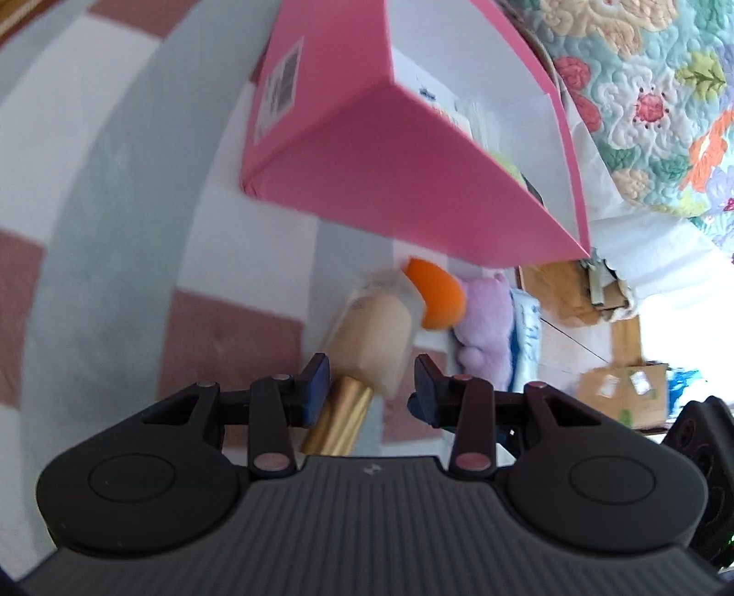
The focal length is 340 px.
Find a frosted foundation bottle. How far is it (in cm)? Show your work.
Location: (370, 340)
Edge pixels: (326, 353), (400, 378)
Size in pixels = √((400 − 326)² + (378 − 353)²) = 78 px
Real size ≈ 3.5 cm
Depth = focal length × real size ÷ size in pixels = 340 × 3.5 ÷ 78 = 15.3 cm
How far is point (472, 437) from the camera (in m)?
0.07
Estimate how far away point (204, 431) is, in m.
0.07
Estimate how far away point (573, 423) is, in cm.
7.5
